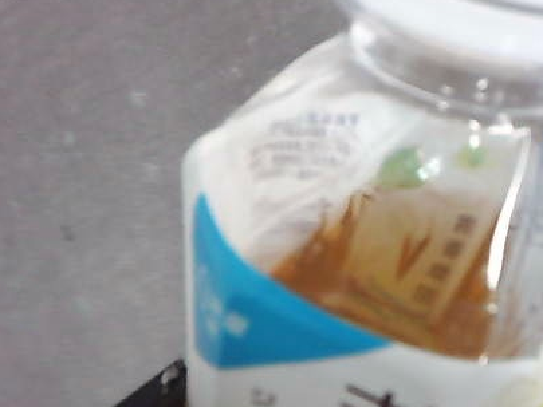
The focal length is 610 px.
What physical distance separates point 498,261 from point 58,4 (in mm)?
548

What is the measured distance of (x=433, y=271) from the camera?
13.6 centimetres

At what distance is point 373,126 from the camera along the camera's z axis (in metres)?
0.191

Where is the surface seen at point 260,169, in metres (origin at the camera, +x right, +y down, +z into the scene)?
(-0.002, -0.008, 0.142)

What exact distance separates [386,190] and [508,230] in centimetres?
4.6

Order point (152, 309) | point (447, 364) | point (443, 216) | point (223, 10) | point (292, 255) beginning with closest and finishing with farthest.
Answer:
point (447, 364)
point (292, 255)
point (443, 216)
point (152, 309)
point (223, 10)

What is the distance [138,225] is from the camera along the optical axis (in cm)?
46.1

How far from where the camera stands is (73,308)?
44.5 cm

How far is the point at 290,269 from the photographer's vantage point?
0.112 meters

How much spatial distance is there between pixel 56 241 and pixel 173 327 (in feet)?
0.412

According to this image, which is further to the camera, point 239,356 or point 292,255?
point 292,255

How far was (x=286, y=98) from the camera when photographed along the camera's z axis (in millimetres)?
237

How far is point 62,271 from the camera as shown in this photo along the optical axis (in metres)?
0.462

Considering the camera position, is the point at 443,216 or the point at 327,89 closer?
the point at 443,216

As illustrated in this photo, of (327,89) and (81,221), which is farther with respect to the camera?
(81,221)

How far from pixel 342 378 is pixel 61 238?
0.451 metres

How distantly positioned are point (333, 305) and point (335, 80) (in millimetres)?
148

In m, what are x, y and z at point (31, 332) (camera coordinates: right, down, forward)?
(-0.169, 0.092, 0.447)

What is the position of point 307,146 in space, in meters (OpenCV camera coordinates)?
(0.010, -0.015, 0.165)

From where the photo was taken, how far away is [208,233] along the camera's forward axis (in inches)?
2.73

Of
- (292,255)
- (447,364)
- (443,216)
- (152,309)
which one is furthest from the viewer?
(152,309)

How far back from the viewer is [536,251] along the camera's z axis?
7.21 inches

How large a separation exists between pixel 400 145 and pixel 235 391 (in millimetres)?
135
